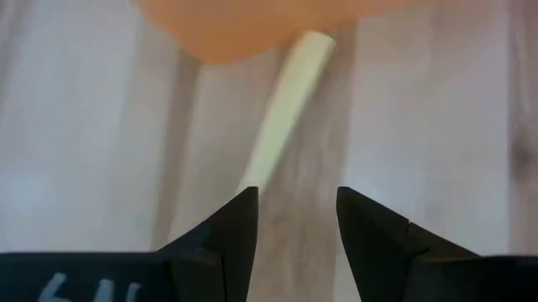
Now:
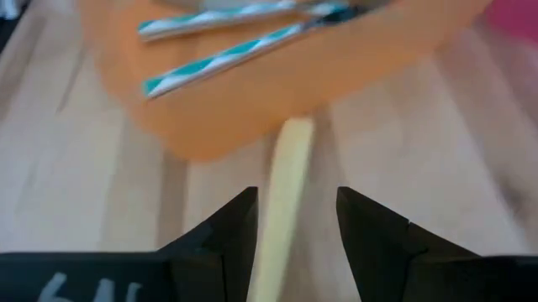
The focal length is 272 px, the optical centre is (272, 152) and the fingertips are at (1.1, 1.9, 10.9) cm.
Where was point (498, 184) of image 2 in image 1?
[512, 142]
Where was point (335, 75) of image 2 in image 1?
out of view
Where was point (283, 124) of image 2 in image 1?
[302, 37]
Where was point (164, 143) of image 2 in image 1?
[176, 40]
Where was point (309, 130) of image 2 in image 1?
[324, 50]
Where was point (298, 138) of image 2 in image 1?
[309, 58]
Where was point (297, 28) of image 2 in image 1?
out of view
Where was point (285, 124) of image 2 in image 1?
[303, 37]
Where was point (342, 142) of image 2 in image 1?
[359, 67]
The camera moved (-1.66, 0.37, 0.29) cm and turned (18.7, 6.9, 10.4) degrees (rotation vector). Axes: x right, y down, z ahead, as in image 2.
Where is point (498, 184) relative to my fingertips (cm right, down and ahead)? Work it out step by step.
Same point in image 1: (512, 142)
Lens distortion: small
With the camera's turn undone = (512, 142) rotated by (-18.7, -6.9, -10.4) degrees = (465, 191)
Shift in x = 465 - 498 = -33 px
Pixels from centre = 465 - 272 = 193 px
Depth = (focal length × move right - pixels from centre × move ahead) / shift = (272 × (-1.66) - 193 × 0.29) / (-33) = (-451.52 - 55.97) / (-33) = -507.49 / (-33) = 15.4 cm
Right of the camera ≈ 13.0 cm
Down from the camera ≈ 1.9 cm
From the fingertips = (right, down, depth) - fingertips = (13.0, 1.9, 15.4) - (1.1, 1.9, 10.9) = (11.9, 0.0, 4.5) cm
Is that point where the fingertips would close? no
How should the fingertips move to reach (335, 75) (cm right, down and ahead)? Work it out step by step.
Same point in image 1: out of view, so can't triangulate
Depth ≈ 16.8 cm
Right of the camera = (x - centre x) × depth / focal length = (335 - 272) × 16.8 / 272 = 3.9 cm
Down from the camera = (y - centre y) × depth / focal length = (75 - 152) × 16.8 / 272 = -4.8 cm
From the fingertips = (right, down, depth) - fingertips = (3.9, -4.8, 16.8) - (1.1, 1.9, 10.9) = (2.8, -6.7, 5.9) cm
Is that point where the fingertips would close? no
